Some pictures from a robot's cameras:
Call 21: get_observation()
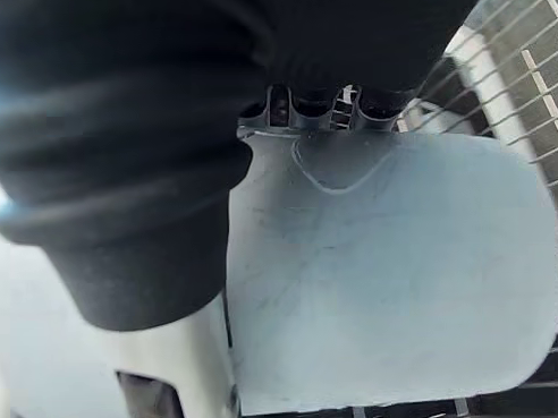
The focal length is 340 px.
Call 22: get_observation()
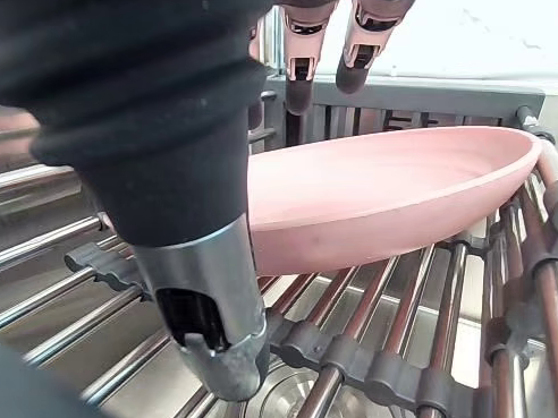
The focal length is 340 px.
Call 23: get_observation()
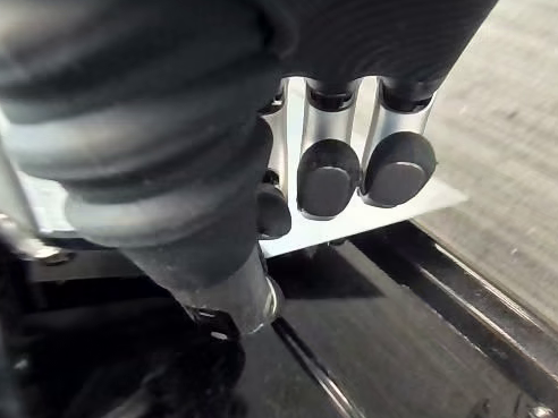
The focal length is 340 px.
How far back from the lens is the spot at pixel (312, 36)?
Roughly 2.6 inches from the viewpoint.
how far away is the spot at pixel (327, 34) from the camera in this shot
The depth is 2.5 inches.
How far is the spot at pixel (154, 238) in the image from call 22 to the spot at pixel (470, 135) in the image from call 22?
Roughly 9.6 inches in a straight line.
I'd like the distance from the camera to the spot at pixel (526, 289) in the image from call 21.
The camera is 4.0 inches from the spot at pixel (526, 289) in the image from call 21.
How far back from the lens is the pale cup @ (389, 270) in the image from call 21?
Around 3.5 inches.
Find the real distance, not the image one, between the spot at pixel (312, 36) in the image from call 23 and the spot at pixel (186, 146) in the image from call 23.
Around 1.4 inches, point to point.
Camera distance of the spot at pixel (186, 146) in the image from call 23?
The depth is 1.7 inches.
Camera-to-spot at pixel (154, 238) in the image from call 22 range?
The spot at pixel (154, 238) in the image from call 22 sits about 2.3 inches away.
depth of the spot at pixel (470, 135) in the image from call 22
The depth is 9.6 inches.
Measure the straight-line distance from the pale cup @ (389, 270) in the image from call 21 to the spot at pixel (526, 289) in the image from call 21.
Somewhere around 1.7 inches.
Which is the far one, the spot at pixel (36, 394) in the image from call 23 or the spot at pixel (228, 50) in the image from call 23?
I'd go with the spot at pixel (36, 394) in the image from call 23.
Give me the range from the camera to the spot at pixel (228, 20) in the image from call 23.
Approximately 2.2 inches.
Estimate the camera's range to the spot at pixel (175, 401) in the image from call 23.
I'd say 5.4 inches.
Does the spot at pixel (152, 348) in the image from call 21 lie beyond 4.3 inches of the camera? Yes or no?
no
